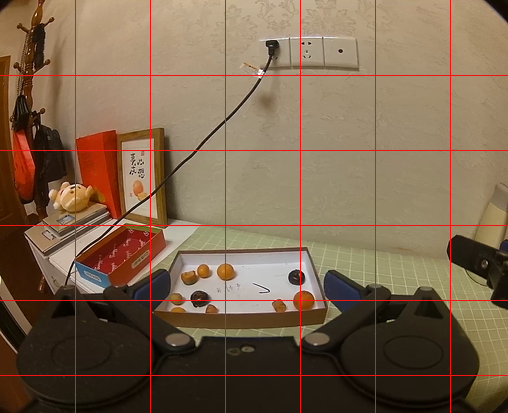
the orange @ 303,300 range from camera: 16.6 inches
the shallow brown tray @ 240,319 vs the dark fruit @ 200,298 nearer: the shallow brown tray
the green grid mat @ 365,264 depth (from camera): 21.8 inches
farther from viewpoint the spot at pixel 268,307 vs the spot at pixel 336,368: the spot at pixel 268,307
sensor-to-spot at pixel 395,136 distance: 19.2 inches
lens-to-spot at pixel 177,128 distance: 27.9 inches
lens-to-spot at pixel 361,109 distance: 19.5 inches
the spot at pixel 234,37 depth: 20.6 inches
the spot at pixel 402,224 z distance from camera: 22.2 inches
